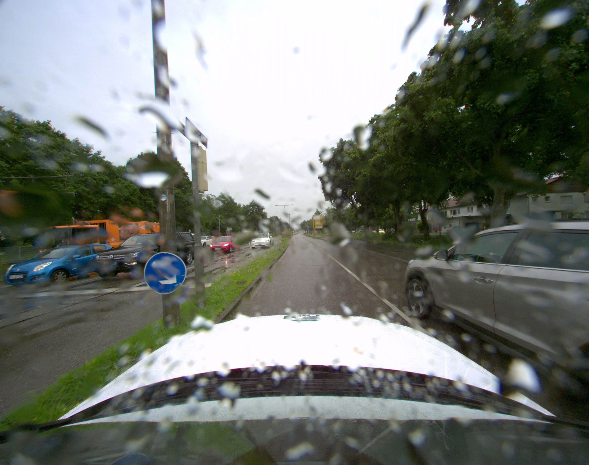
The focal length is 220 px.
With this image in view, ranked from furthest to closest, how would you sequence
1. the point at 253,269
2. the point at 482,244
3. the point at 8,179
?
the point at 8,179 > the point at 253,269 > the point at 482,244

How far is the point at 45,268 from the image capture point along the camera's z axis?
818cm

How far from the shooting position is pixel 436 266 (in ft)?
11.2

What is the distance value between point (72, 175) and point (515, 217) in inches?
2830

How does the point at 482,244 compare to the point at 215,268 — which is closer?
the point at 482,244

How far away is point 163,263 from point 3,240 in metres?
40.3

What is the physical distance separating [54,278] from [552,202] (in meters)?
59.5

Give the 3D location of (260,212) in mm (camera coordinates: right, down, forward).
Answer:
(-11492, -5576, 66342)

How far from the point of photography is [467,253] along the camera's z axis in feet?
9.58

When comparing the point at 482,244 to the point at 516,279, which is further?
the point at 482,244

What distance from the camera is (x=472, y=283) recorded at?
106 inches

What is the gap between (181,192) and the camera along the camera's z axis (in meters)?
52.4

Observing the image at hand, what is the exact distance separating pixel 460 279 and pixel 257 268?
257 inches

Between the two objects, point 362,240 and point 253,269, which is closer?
point 253,269

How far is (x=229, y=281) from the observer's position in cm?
600

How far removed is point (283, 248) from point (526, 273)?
648 inches

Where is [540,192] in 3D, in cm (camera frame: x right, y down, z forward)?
(3257, -510, 2972)

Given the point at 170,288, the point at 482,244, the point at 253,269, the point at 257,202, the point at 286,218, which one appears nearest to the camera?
the point at 482,244

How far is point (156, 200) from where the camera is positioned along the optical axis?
48.1m

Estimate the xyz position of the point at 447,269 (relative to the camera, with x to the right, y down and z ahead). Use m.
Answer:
(2.17, 0.56, 3.21)

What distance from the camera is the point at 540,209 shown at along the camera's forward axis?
3702 centimetres

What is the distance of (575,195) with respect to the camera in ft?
121

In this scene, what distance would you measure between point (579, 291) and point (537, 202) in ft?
171
